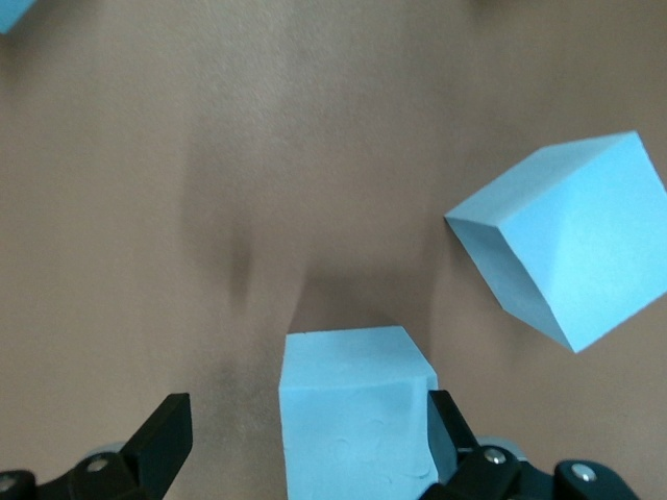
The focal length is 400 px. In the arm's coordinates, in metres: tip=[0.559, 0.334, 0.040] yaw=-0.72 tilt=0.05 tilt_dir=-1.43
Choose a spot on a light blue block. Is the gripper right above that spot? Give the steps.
Light blue block: at (354, 411)
Spot straight below the gripper: (309, 398)
Gap right in the image ≈ 0.018 m
Gap up in the image ≈ 0.002 m
Image right, in the arm's axes = (cos(yaw), sin(yaw)) = (cos(-0.72), sin(-0.72)) = (0.752, -0.659)
Image up, in the arm's axes = (-sin(yaw), cos(yaw)) = (0.659, 0.752)
Move = gap right × image right + gap up × image up = 0.018 × (0.752, -0.659) + 0.002 × (0.659, 0.752) = (0.015, -0.010) m
Target = tip + move = (0.559, 0.334) + (0.015, -0.010) = (0.574, 0.324) m
Length of the move = √(0.015² + (-0.010)²) = 0.018 m
Lined up (within 0.02 m)? 0.018 < 0.02, so yes
